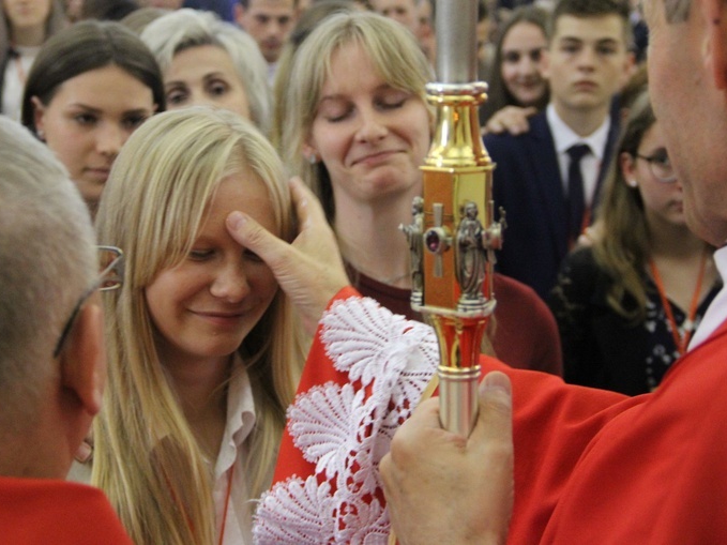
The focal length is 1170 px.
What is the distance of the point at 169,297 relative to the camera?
2.36 meters

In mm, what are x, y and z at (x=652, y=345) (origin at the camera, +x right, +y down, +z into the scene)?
(905, 228, 3688)

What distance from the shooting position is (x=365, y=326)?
2.21m

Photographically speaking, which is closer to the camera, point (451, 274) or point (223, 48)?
point (451, 274)

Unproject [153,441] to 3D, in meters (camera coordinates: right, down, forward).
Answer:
(-0.41, 0.33, 2.31)

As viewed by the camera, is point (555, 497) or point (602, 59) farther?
point (602, 59)

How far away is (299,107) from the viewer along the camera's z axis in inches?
133

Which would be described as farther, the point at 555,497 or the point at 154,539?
the point at 154,539

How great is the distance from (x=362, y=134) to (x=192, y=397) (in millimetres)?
1040

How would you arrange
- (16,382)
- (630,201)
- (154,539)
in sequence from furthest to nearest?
(630,201), (154,539), (16,382)

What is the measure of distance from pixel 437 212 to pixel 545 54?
449 centimetres

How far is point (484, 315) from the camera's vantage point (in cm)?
155

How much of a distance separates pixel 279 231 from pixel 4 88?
3.09 meters

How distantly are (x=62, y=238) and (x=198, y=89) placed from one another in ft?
10.5

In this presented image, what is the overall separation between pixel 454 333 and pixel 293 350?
1070 mm

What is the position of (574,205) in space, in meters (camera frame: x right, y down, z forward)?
(0.84, -0.27, 4.69)

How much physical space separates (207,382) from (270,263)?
14.4 inches

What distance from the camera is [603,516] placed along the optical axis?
157 centimetres

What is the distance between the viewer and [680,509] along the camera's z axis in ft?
4.70

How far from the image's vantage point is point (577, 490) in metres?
1.62

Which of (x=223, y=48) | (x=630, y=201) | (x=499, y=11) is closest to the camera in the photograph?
(x=630, y=201)

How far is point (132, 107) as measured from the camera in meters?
3.73

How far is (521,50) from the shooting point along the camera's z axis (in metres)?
5.90
